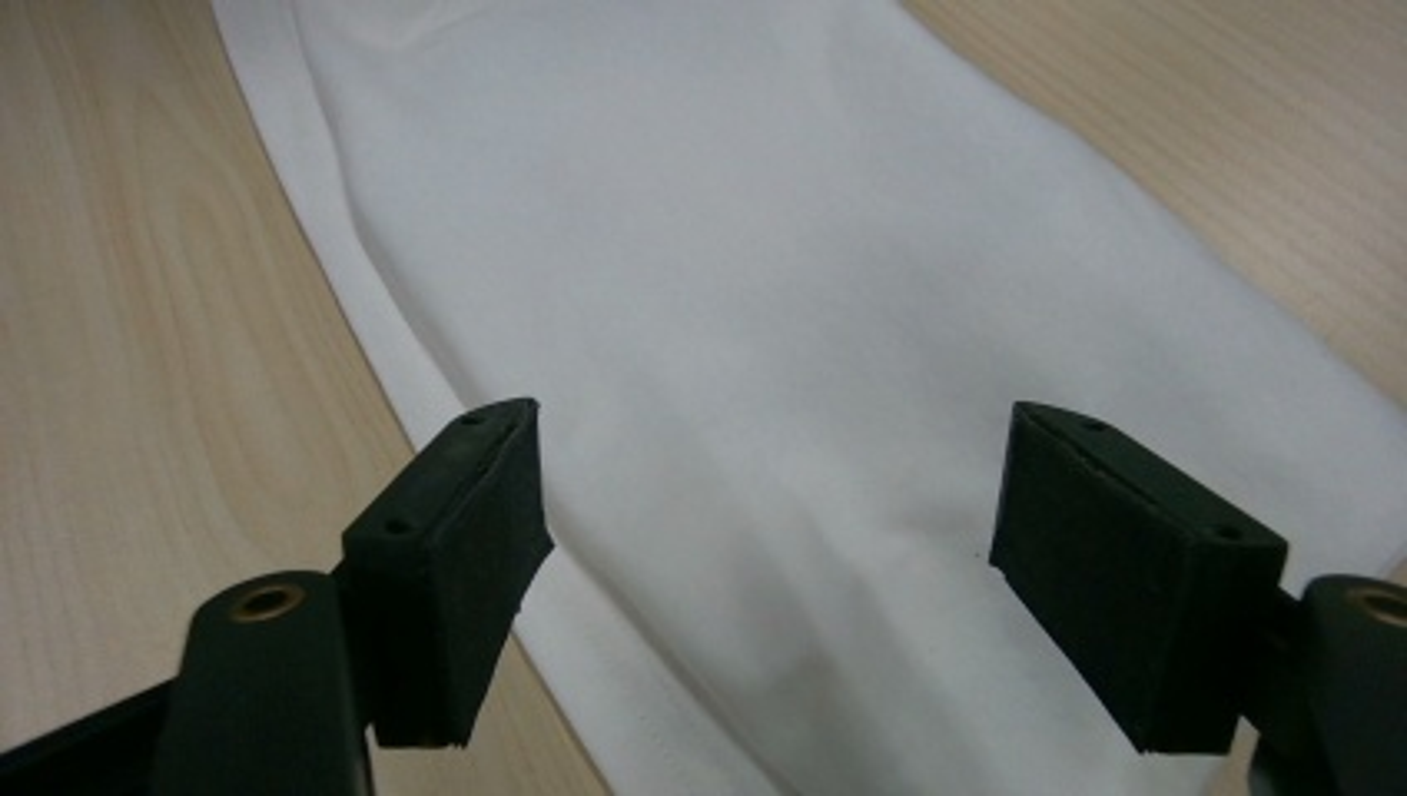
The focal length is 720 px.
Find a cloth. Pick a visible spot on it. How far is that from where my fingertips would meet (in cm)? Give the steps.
Where the fingertips would meet: pixel (759, 440), depth ≈ 11.2 cm
Cloth: pixel (798, 333), depth ≈ 17.9 cm
Ahead = object depth − fingertip depth = 17.9 − 11.2 = 6.7 cm
Right of the fingertips ≈ 1.5 cm
Down from the fingertips ≈ -2.3 cm
Distance = √(ahead² + right² + down²) = √(6.7² + 1.5² + (-2.3)²) = 7.2 cm
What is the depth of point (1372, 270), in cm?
19.3
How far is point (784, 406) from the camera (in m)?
0.169
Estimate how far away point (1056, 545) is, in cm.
8.5
